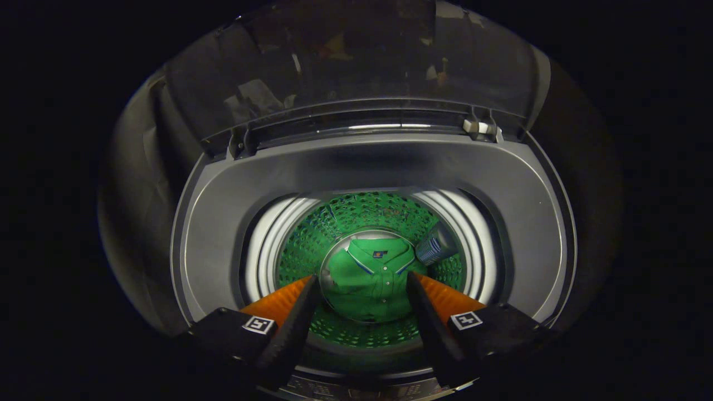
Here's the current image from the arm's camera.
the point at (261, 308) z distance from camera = 7.8cm
